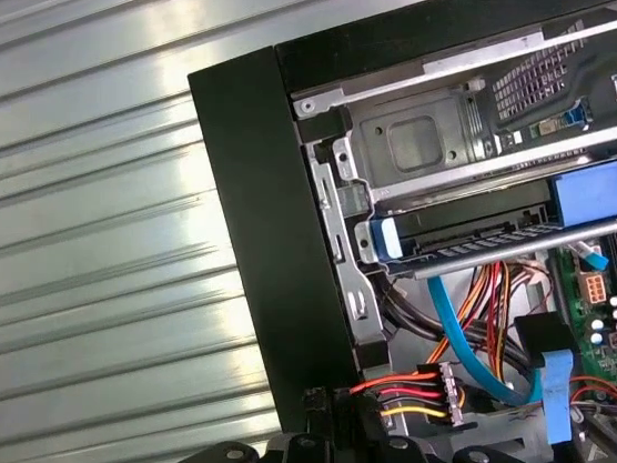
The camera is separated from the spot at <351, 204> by 18.8 cm.
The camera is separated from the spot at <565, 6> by 16.0 cm.
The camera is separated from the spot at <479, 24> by 16.1 cm.
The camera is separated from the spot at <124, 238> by 36.0 cm.
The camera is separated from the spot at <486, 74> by 31.3 cm.
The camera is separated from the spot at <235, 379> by 36.3 cm.
